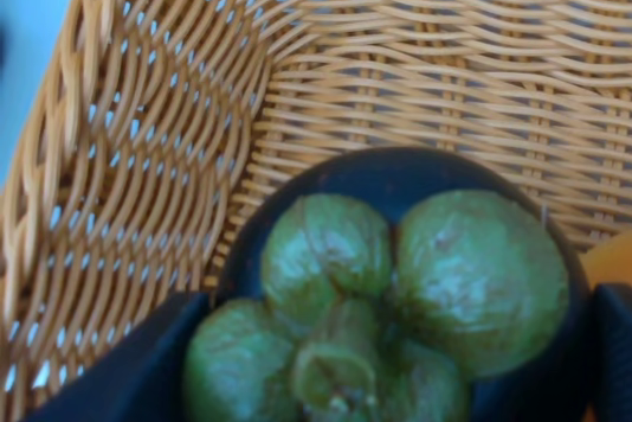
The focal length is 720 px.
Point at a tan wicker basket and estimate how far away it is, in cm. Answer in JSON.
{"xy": [542, 17], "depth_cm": 19.7}
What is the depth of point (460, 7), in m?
0.202
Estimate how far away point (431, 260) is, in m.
0.092
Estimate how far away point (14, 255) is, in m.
0.152
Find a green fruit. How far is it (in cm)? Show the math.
Pixel: (482, 275)
Edge pixels: (402, 221), (553, 337)
Apparent span = √((553 − 402)² + (337 − 221)²) = 190 px
Physical span ≈ 2.4 cm
Depth = focal length × physical span ÷ apparent span = 720 × 2.4 ÷ 190 = 9.1 cm
